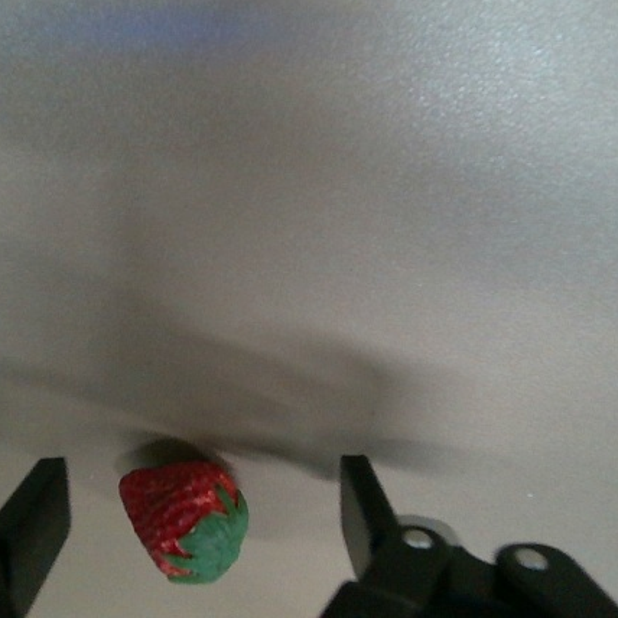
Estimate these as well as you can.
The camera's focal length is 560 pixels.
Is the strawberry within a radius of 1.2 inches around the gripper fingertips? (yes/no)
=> Yes.
